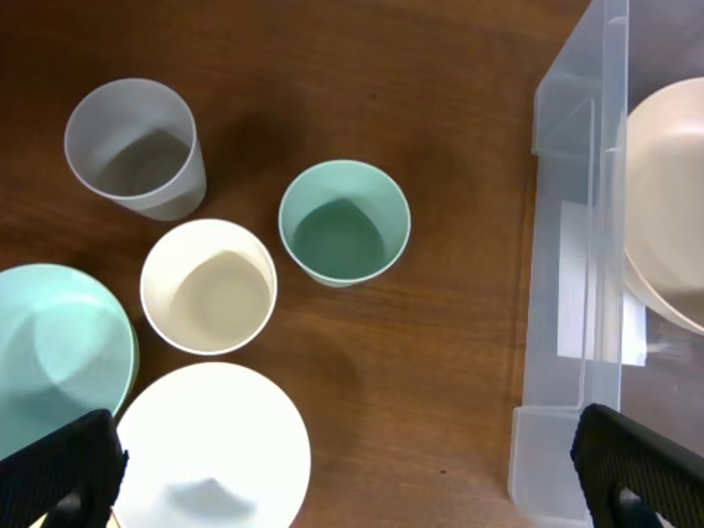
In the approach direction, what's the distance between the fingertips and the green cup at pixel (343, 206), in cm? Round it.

Approximately 27 cm.

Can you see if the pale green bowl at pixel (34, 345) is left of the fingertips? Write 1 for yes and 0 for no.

1

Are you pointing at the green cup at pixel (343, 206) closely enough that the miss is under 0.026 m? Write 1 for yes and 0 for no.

0

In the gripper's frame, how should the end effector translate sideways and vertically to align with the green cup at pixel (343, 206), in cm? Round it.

Left: 1 cm / down: 4 cm.

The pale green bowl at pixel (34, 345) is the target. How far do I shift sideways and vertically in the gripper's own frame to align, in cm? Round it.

Left: 22 cm / down: 12 cm.

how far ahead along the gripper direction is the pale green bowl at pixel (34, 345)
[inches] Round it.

Approx. 8 in.

